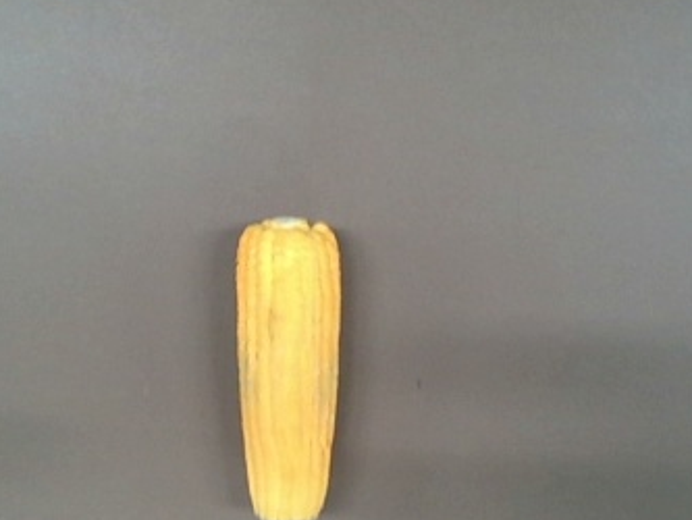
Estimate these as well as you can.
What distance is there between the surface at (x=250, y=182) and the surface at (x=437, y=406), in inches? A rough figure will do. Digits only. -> 6
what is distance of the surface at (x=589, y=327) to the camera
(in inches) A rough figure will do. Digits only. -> 17
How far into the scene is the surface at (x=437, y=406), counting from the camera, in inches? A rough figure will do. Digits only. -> 17
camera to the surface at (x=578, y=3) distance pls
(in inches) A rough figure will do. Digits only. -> 16
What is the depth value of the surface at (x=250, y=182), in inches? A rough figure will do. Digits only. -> 16
